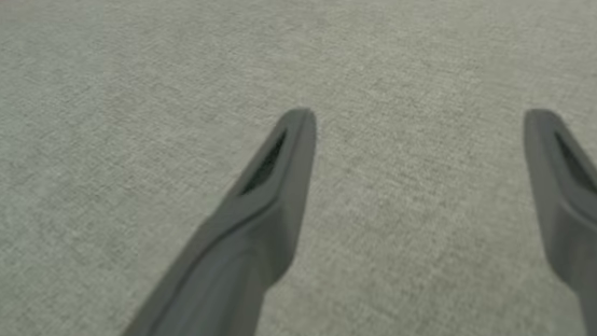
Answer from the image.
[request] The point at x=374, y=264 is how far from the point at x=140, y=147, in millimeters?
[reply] 110 millimetres
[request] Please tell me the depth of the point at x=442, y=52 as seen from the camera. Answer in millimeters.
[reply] 223 millimetres
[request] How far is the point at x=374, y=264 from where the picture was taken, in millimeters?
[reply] 145 millimetres
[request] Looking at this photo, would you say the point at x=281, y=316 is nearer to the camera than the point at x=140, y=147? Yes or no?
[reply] yes
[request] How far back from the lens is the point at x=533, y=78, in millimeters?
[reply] 194 millimetres
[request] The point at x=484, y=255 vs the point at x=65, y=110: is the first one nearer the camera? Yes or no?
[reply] yes
